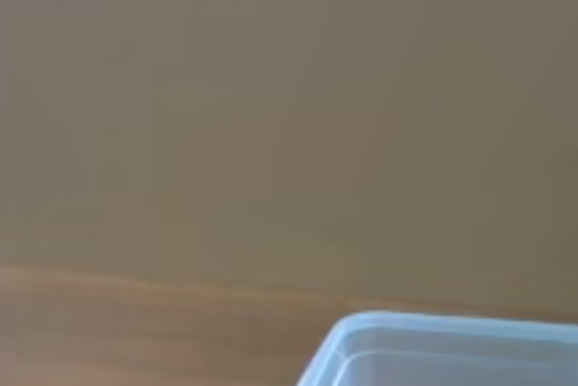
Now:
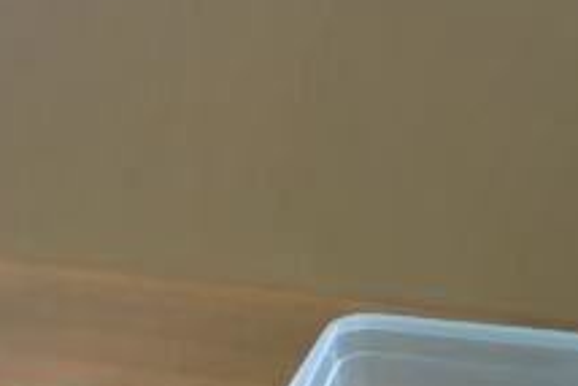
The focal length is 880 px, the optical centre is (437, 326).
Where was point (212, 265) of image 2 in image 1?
[219, 268]
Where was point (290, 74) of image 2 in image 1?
[292, 74]
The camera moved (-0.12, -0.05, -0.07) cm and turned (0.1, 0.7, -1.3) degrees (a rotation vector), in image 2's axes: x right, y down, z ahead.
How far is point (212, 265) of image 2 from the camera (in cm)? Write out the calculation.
In image 1: (219, 268)
Lens distortion: small
With the camera's turn undone = (219, 268) rotated by (-0.1, -0.7, 1.3) degrees = (209, 264)
Shift in x = 209 − 212 = -3 px, too small to triangulate
Estimated depth ≈ 62.2 cm
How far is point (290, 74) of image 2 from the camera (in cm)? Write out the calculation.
In image 1: (292, 74)
Lens distortion: small
With the camera's turn undone = (292, 74) rotated by (-0.1, -0.7, 1.3) degrees = (287, 72)
Shift in x = 287 − 290 = -3 px, too small to triangulate
Estimated depth ≈ 56.0 cm
